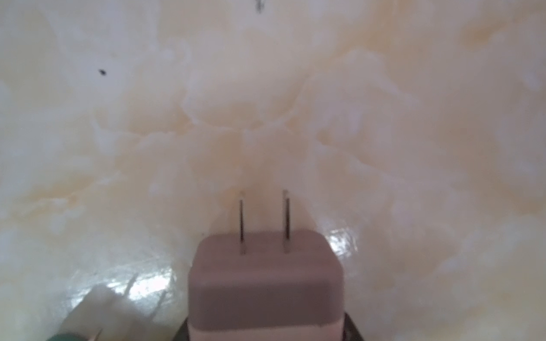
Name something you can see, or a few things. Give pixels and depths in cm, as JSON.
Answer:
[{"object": "pinkish-tan plug", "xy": [264, 288], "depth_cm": 7.2}, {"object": "table", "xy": [479, 86], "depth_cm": 9.6}]

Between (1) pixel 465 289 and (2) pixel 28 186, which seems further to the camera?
(1) pixel 465 289

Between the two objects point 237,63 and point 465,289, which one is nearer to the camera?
point 237,63

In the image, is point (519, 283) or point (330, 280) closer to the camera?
point (330, 280)

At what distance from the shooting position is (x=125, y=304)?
0.098m

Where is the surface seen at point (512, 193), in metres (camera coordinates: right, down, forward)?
(0.083, 0.007, 0.103)

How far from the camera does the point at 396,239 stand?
0.336 feet

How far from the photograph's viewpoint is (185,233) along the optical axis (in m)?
0.095

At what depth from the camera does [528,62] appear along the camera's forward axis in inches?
3.78

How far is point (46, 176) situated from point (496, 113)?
14.6 cm

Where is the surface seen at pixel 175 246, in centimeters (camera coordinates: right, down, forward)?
(-3.3, 2.3, 9.6)

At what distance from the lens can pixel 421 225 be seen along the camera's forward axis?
10.2 centimetres

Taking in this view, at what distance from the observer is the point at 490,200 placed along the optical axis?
0.103 m

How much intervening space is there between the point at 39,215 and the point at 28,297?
0.028 metres

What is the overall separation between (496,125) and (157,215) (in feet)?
0.378

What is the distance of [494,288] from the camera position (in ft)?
0.359

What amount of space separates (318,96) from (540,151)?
79 millimetres

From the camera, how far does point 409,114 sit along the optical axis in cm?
9.5
